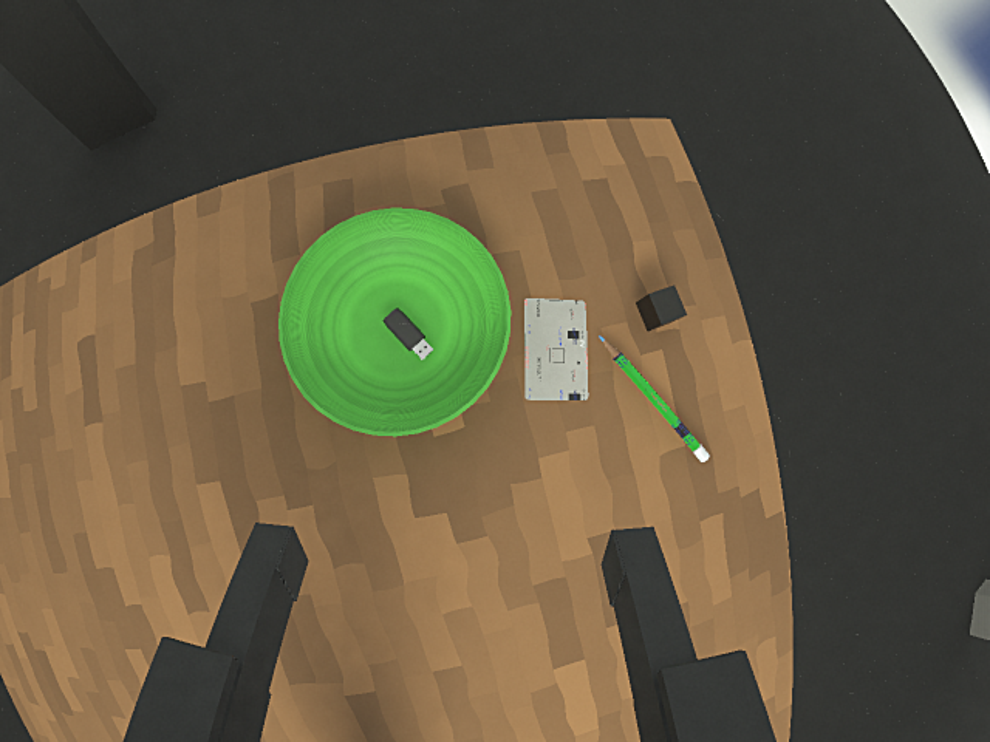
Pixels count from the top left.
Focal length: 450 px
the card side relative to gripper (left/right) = right
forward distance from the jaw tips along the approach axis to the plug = 23.7 cm
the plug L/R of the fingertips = left
